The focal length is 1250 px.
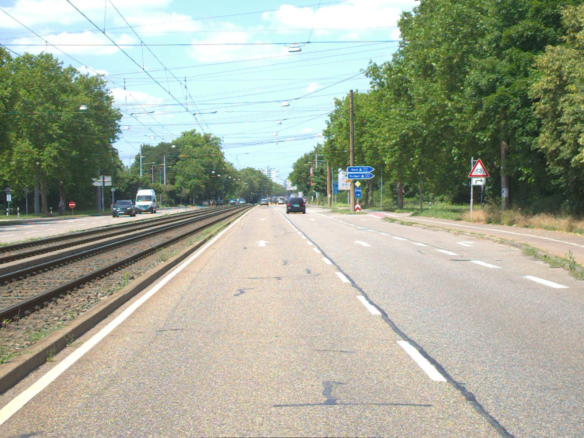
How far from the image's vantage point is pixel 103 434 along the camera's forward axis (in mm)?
8503

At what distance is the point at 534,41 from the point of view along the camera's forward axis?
176 ft

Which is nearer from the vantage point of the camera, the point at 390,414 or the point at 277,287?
the point at 390,414

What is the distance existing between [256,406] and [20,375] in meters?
2.08

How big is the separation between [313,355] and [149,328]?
3.23 m

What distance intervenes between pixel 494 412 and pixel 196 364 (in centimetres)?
357

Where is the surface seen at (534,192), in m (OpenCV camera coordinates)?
(13.61, -1.48, 70.41)

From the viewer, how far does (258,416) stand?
30.0 ft

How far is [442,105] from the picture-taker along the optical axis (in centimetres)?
7035

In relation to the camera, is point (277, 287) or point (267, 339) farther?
point (277, 287)

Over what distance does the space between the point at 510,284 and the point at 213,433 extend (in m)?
15.4

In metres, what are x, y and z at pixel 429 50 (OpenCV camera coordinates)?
(8.22, -10.02, 74.68)

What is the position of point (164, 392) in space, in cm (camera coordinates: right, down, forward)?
(-105, 143, 1031)

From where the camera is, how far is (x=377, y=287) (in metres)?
22.4

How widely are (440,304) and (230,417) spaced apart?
10.1 m

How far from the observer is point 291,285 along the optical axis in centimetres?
2271

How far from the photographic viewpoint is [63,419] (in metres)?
9.03

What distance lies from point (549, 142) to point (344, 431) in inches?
1752

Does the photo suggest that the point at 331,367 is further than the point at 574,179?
No

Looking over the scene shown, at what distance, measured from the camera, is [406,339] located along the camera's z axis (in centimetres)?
1436

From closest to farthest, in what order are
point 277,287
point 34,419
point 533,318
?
1. point 34,419
2. point 533,318
3. point 277,287

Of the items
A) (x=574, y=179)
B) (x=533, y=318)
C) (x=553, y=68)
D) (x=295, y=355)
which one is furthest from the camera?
(x=574, y=179)

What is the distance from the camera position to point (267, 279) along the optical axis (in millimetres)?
24344
